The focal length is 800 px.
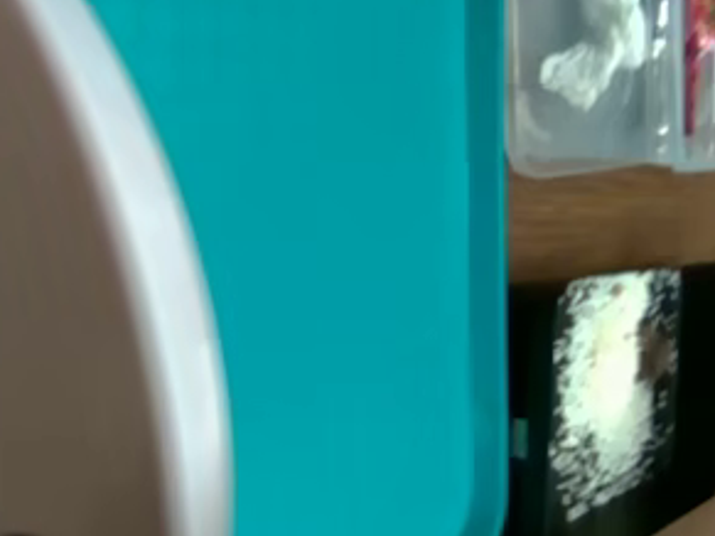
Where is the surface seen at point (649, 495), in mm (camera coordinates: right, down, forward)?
(224, 175, 617)

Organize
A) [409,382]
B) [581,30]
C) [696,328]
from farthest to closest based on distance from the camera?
[696,328], [581,30], [409,382]

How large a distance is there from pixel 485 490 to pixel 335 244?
0.184 meters

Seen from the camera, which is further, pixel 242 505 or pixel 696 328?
pixel 696 328

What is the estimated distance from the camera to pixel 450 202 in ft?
1.408

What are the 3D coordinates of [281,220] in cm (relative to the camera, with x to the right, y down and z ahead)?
(-3.4, -2.1, 34.7)

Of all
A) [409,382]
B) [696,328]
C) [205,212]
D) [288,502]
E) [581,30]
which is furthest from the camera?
[696,328]

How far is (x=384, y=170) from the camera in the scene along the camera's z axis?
391 mm

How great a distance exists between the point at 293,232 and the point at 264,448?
0.096m

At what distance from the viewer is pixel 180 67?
30.7 centimetres

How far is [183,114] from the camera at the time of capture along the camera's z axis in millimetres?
309

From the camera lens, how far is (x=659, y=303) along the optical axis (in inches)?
24.20

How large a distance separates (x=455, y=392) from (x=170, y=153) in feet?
0.719

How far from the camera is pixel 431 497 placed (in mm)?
436

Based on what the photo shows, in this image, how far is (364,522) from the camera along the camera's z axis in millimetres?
398

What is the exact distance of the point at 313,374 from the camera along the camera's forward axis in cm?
36.6

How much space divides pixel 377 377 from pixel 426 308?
48 millimetres

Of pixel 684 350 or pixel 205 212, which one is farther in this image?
pixel 684 350

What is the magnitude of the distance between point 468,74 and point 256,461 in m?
0.229

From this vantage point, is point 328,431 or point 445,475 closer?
point 328,431

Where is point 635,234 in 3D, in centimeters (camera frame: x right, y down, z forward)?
(19.9, -2.3, 58.6)

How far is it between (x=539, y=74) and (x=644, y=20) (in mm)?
86

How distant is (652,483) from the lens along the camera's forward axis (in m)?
0.634
